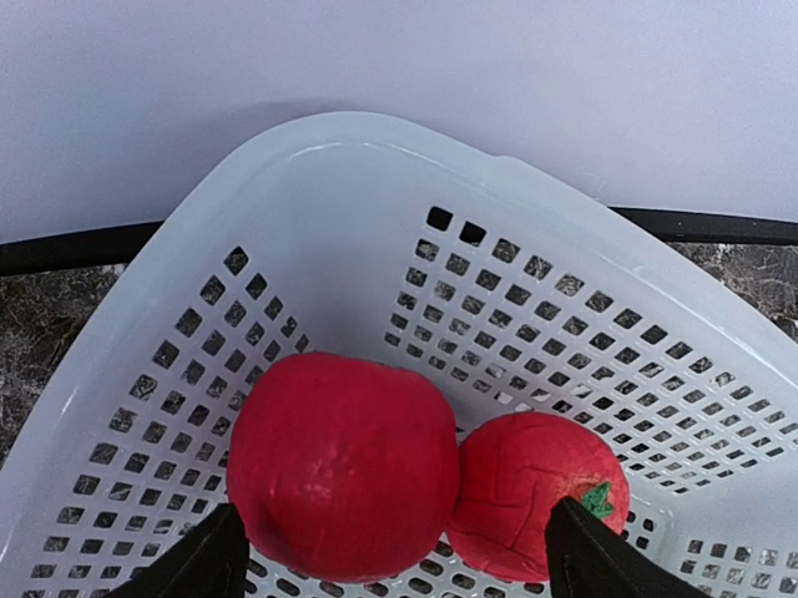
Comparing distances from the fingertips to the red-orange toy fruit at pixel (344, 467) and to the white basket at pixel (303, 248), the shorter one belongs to the red-orange toy fruit.
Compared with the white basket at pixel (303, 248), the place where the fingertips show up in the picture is lower.
